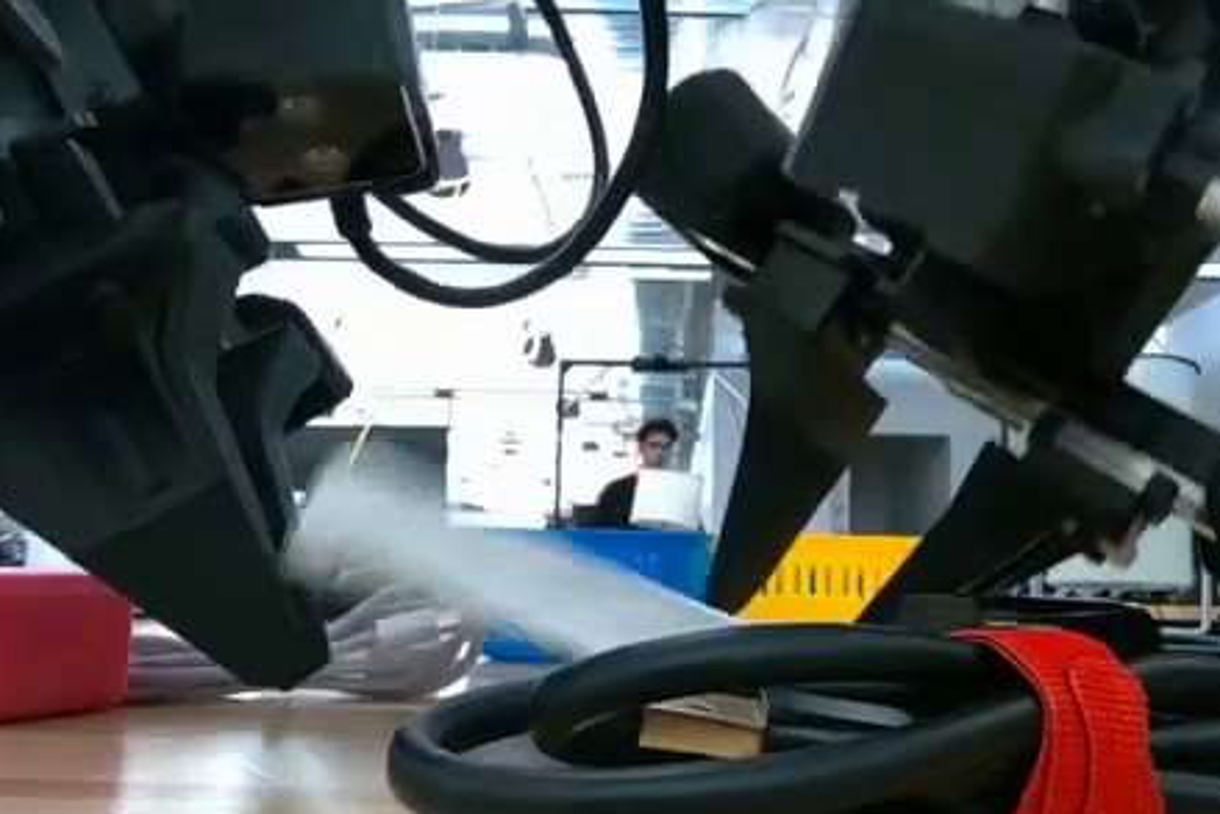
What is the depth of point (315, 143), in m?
0.188
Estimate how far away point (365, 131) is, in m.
0.188
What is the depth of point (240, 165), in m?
0.191
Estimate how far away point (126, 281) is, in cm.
14.4
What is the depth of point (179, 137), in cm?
18.6
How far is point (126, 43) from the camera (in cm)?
15.8
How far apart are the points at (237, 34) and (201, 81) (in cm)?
1.1
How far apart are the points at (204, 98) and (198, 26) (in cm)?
1.2
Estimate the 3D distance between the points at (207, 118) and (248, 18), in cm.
2.1
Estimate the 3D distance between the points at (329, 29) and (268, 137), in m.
0.028
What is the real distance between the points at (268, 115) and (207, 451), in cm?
7.0
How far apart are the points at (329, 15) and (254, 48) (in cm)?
1.5
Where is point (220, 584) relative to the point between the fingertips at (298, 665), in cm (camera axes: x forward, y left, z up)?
-1.4, 0.8, 1.7
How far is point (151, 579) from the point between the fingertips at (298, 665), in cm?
3.1
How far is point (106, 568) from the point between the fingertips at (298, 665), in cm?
3.7
